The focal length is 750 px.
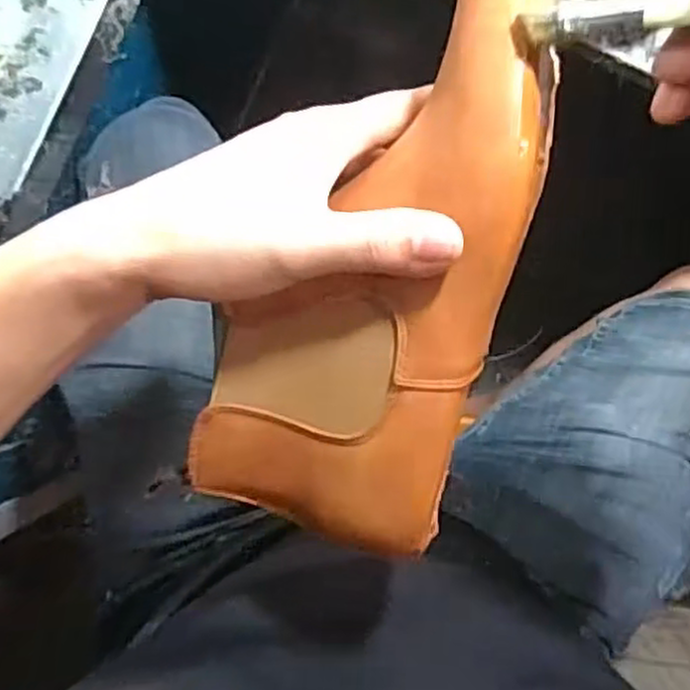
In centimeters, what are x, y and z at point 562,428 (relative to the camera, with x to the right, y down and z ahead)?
(18.8, 7.0, 61.8)

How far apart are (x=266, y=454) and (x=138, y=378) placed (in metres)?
0.302

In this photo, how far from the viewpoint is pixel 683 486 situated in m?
0.596

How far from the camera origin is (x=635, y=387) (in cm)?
62.2

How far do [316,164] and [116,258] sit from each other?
0.275 ft

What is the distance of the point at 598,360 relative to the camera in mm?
659

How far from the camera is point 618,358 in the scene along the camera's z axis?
0.649 metres

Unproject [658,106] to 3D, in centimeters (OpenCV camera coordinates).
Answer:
(11.2, -8.5, 24.7)

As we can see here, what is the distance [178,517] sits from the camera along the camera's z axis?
1.912ft

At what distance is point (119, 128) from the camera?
638mm

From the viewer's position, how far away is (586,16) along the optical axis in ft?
0.752

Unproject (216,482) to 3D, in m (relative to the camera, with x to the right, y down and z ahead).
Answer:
(-0.054, 0.060, 0.351)

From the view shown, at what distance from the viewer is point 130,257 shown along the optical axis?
0.291 meters

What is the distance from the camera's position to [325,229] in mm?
278
